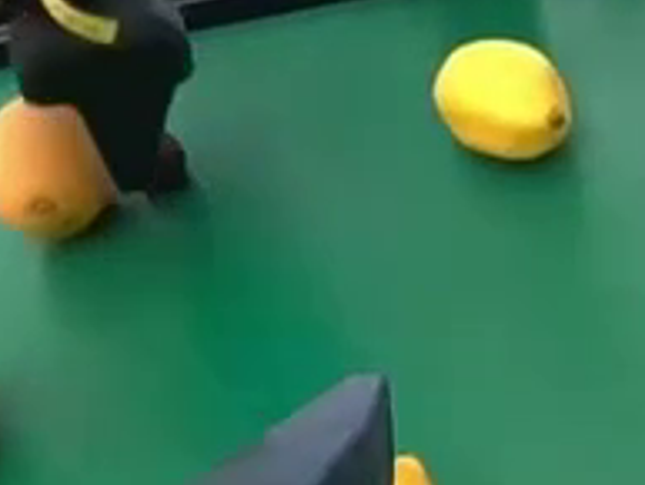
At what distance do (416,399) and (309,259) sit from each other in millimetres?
99

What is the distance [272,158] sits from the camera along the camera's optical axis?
52.6 cm

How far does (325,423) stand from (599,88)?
1.391ft

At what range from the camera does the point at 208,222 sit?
1.651 ft

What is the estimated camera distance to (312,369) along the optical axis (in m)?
0.412

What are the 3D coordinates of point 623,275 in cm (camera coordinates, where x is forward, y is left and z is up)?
(39.6, -11.3, -1.2)

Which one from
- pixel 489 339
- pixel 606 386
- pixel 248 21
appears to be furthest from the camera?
pixel 248 21

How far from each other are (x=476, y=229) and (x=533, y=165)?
0.045 metres

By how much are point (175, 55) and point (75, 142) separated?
0.336 feet

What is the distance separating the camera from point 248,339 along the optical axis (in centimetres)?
43.7

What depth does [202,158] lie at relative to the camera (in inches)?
21.43

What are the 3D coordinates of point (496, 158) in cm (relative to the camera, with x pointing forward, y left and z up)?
(47.3, -7.7, 3.7)

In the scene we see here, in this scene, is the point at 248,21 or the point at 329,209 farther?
the point at 248,21

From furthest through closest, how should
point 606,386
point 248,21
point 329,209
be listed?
point 248,21 → point 329,209 → point 606,386

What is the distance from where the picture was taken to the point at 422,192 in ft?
1.551

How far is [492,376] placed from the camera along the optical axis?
381 millimetres

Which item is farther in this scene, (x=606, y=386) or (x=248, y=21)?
(x=248, y=21)

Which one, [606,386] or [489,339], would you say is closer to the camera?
[606,386]

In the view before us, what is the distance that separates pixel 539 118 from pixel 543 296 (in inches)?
3.32

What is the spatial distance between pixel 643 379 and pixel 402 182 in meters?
0.161

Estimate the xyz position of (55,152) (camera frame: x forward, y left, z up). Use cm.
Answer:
(50.0, 11.3, 3.9)

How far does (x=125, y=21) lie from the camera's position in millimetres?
414

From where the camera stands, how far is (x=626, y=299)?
1.270 ft
